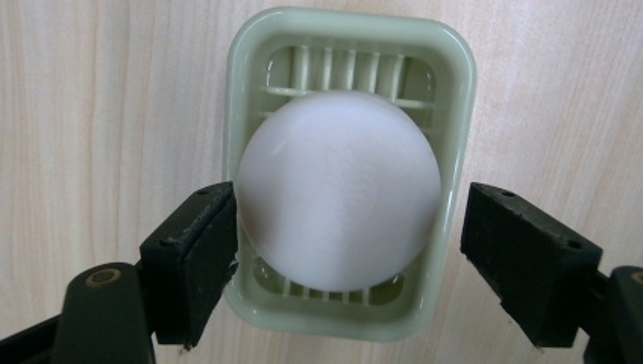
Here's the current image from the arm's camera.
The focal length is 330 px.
Looking through the camera, pixel (337,264) is about 10.4 cm away.
In this image, the depth of the pale green slotted soap dish near (461,84) is roughly 10.8 cm.
The camera is separated from pixel (390,299) by 13.4 cm.
In the real scene, pixel (337,264) and the pale green slotted soap dish near (461,84) are separated by 7.2 cm, point to point.
Looking through the camera, pixel (49,116) is about 15.3 cm away.
Of pixel (181,325) and pixel (6,190), the lower depth value goes to pixel (181,325).
From the viewpoint of this photo, pixel (575,34) is 13.3 cm away.
